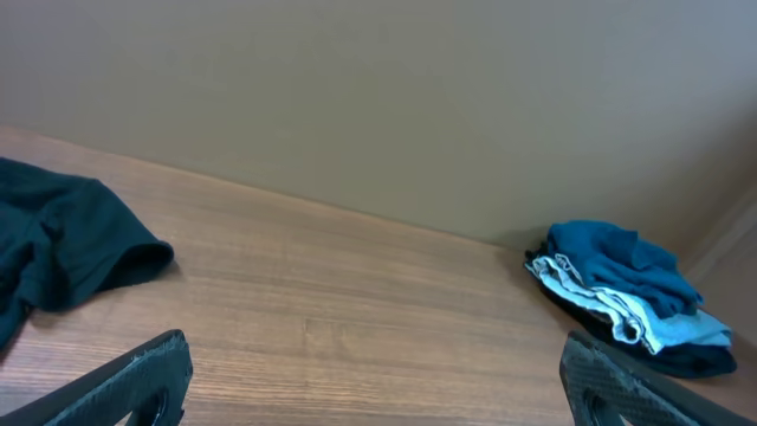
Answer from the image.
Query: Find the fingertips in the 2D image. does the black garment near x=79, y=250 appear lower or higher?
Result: In the 2D image, the black garment near x=79, y=250 appears higher than the fingertips.
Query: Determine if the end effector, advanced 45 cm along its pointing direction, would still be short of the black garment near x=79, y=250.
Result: no
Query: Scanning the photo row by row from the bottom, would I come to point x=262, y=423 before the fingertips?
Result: Yes.
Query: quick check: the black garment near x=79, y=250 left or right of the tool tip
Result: Left for the black garment near x=79, y=250.
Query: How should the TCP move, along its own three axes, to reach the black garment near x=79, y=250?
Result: It's 27.9 cm to the left, 11.4 cm down and 23.1 cm forward in the gripper's frame.
